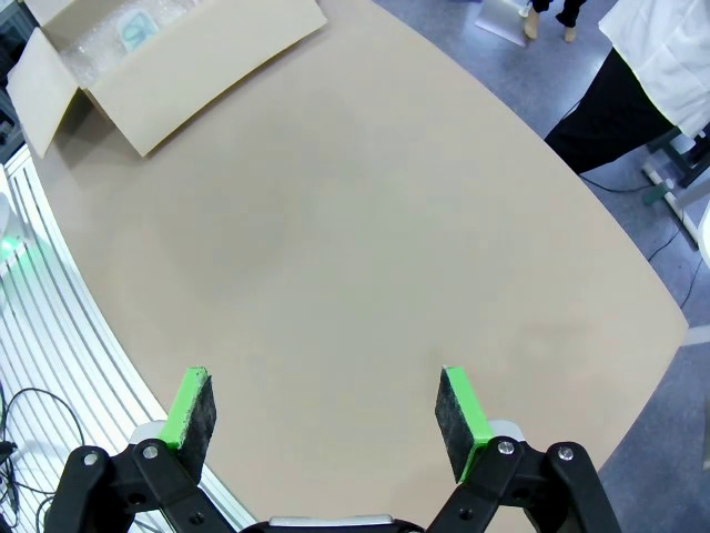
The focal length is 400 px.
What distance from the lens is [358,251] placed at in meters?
0.449

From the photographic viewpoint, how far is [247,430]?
0.399 meters

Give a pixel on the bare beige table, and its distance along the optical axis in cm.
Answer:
[366, 255], 44.8 cm

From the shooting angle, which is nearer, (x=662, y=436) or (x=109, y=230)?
(x=109, y=230)

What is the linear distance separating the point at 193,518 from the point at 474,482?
6.2 cm

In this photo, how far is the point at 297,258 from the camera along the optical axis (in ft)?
1.455

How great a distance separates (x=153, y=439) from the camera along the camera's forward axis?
0.287 ft

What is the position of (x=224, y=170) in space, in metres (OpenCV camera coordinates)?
(-0.162, -0.127, 0.463)

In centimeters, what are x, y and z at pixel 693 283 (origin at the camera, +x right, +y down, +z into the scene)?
(151.7, 4.5, 131.9)

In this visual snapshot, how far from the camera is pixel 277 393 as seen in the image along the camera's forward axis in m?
0.410

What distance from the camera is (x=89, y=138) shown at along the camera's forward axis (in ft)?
1.589

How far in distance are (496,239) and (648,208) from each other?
1488mm

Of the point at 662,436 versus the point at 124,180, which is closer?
the point at 124,180

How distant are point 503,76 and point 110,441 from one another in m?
1.979

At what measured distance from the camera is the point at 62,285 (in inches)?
18.05

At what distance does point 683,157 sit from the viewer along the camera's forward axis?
4.637ft

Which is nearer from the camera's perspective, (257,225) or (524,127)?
(257,225)

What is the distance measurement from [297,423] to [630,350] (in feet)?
1.422
